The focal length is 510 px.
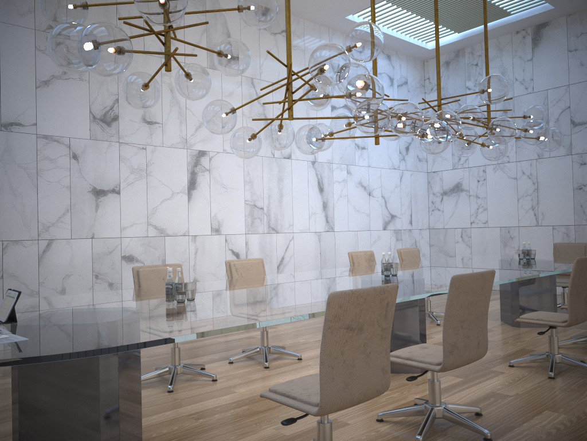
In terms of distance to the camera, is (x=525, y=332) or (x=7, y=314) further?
(x=525, y=332)

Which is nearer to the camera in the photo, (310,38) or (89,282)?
(89,282)

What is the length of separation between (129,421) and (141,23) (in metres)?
5.72

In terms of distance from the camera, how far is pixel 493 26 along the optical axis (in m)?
9.61

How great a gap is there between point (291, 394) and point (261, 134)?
20.2ft

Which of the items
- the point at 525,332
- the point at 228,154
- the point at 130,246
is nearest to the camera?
the point at 525,332

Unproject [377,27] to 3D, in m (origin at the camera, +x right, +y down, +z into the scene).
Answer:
(0.60, -1.38, 3.63)

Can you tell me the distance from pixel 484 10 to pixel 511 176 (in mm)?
4536

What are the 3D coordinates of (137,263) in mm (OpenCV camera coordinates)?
(-2087, 571, 6793)

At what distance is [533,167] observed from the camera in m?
9.55

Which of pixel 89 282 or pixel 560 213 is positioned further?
pixel 560 213

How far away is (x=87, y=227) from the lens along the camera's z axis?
6.38 meters

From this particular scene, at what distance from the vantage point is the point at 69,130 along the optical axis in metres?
6.28

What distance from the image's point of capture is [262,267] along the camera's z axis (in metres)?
5.45

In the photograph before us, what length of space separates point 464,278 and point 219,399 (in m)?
2.08

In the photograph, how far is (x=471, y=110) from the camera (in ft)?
18.0

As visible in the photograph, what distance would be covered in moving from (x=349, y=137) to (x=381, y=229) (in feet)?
18.7

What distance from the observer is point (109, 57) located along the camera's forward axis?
263 cm

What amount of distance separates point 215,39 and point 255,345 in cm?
468

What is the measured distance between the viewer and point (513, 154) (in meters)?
9.82

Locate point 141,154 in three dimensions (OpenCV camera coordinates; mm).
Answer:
(-2060, -896, 6881)

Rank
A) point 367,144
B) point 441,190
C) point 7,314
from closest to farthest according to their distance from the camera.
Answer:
point 7,314 → point 367,144 → point 441,190

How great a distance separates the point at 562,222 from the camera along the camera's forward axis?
9.17 m
